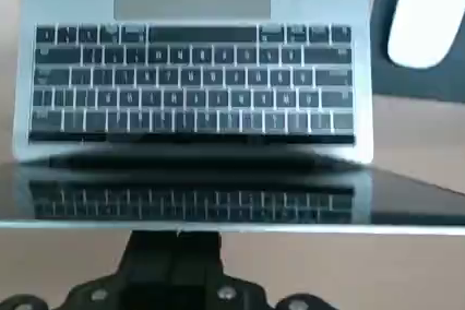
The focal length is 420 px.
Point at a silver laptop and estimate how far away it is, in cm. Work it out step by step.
Position in the image: (176, 39)
Opposite edges: (19, 40), (367, 42)
Apparent span = √((367 - 19)² + (42 - 40)²) = 348 px
Actual span ≈ 30.0 cm
Distance = focal length × actual span / apparent span = 420 × 30.0 / 348 = 36.2 cm
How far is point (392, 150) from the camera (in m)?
0.434
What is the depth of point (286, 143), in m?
0.349
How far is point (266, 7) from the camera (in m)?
0.359
